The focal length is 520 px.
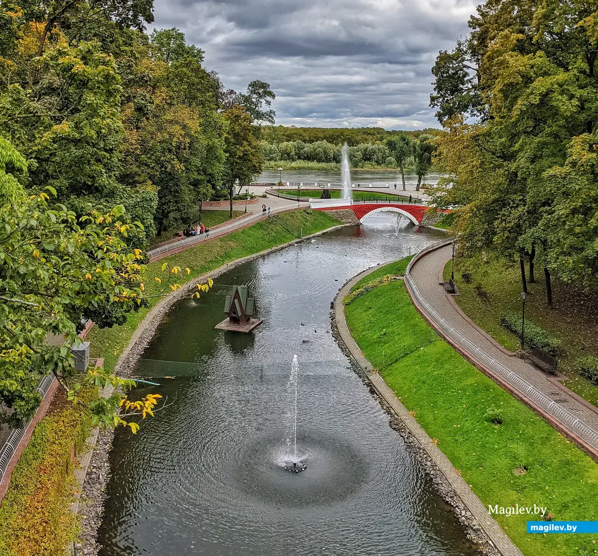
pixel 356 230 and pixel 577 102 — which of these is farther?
pixel 356 230

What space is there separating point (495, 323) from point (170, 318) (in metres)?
22.4

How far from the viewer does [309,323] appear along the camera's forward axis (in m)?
38.0

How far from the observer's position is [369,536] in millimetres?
18000

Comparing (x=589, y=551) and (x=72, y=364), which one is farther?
(x=589, y=551)

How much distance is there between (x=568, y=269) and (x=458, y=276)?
19228 mm

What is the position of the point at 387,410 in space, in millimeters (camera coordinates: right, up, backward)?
(4479, -6740, -26422)

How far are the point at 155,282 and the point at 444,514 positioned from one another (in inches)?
1175

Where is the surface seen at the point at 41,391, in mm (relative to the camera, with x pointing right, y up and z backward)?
(-10463, -4596, -21125)

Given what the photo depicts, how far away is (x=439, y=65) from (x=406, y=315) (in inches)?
985

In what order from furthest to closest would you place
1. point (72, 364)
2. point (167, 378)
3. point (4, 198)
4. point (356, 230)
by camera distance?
point (356, 230) → point (167, 378) → point (4, 198) → point (72, 364)

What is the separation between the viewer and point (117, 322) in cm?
2533

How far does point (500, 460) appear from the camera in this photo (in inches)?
811

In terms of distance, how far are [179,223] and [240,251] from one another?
10112mm

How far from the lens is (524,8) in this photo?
30531mm

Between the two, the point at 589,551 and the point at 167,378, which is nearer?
the point at 589,551

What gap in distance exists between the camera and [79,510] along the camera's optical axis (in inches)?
723

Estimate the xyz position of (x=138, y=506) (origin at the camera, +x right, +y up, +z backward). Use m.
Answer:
(-5.93, -8.45, -19.22)

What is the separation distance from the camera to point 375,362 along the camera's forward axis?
103ft

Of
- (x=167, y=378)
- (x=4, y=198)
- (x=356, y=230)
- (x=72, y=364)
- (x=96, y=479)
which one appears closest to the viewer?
(x=72, y=364)

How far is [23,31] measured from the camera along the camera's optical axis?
30.3 meters

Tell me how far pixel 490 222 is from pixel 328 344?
12.8 m

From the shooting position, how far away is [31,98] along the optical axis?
25359 mm
